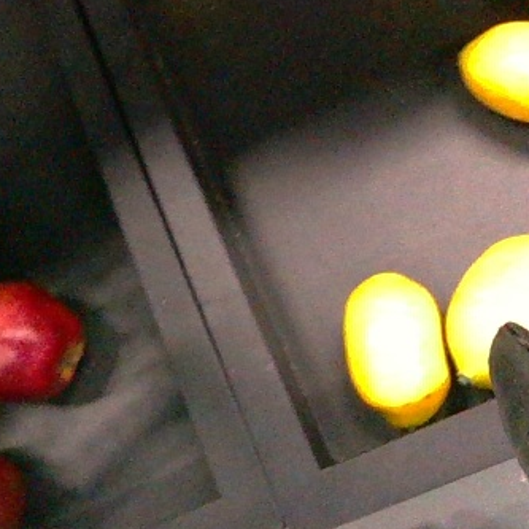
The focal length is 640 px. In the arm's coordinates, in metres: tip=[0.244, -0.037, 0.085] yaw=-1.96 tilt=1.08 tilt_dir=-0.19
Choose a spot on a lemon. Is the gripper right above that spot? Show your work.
Lemon: at (521, 307)
Going straight down, the gripper lands at: (372, 490)
Gap right in the image ≈ 0.085 m
Gap up in the image ≈ 0.082 m
Image right, in the arm's axes = (cos(yaw), sin(yaw)) = (cos(-1.96), sin(-1.96)) = (-0.379, -0.925)
Image up, in the arm's axes = (-sin(yaw), cos(yaw)) = (0.925, -0.379)
Move = gap right * image right + gap up * image up = 0.085 * (-0.379, -0.925) + 0.082 * (0.925, -0.379) = (0.044, -0.110) m
New position = tip + move = (0.244, -0.037) + (0.044, -0.110) = (0.288, -0.147) m
Distance to move = sqrt(0.044^2 + (-0.110)^2) = 0.118 m
Lined up (within 0.02 m)? 0.118 >= 0.02, so no
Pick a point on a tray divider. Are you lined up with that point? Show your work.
Tray divider: at (153, 173)
Going straight down, the gripper lands at: (372, 490)
Gap right in the image ≈ -0.111 m
Gap up in the image ≈ 0.190 m
Image right, in the arm's axes = (cos(yaw), sin(yaw)) = (cos(-1.96), sin(-1.96)) = (-0.379, -0.925)
Image up, in the arm's axes = (-sin(yaw), cos(yaw)) = (0.925, -0.379)
Move = gap right * image right + gap up * image up = -0.111 * (-0.379, -0.925) + 0.190 * (0.925, -0.379) = (0.218, 0.031) m
New position = tip + move = (0.244, -0.037) + (0.218, 0.031) = (0.462, -0.006) m
Distance to move = sqrt(0.218^2 + 0.031^2) = 0.220 m
Lined up (within 0.02 m)? 0.220 >= 0.02, so no
